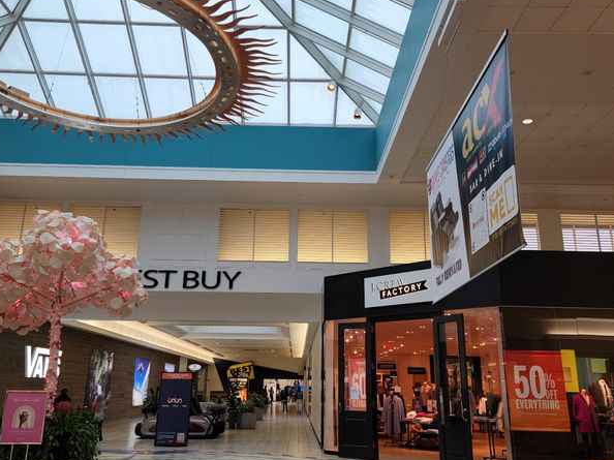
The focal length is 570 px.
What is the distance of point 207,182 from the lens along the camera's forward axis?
13318mm

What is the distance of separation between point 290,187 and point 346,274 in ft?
8.39

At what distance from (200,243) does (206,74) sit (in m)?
4.12

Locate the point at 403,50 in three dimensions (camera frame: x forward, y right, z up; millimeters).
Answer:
(9341, 1588, 2961)

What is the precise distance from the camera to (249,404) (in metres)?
20.3

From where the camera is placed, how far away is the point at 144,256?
46.0 ft

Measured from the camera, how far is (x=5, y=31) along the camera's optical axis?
11976 millimetres

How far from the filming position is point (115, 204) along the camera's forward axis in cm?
1459

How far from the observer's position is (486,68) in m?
4.56

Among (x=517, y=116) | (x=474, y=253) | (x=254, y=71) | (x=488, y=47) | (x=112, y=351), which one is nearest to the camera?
(x=474, y=253)

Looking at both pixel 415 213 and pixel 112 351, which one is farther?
pixel 112 351

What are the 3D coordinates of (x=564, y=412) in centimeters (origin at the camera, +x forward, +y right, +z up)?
(955, 423, -300)

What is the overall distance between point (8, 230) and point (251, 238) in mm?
6112

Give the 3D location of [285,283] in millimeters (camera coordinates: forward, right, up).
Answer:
(13663, -509, -1277)

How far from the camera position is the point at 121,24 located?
11.8m

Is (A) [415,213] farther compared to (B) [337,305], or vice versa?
(A) [415,213]

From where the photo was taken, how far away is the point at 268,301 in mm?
14210

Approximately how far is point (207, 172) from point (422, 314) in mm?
5827

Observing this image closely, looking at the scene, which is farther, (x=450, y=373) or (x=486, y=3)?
(x=450, y=373)

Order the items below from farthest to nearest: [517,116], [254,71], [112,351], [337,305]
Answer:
[112,351], [337,305], [517,116], [254,71]

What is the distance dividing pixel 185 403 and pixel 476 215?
35.8ft

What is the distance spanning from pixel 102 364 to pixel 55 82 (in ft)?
32.8

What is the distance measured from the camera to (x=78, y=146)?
525 inches
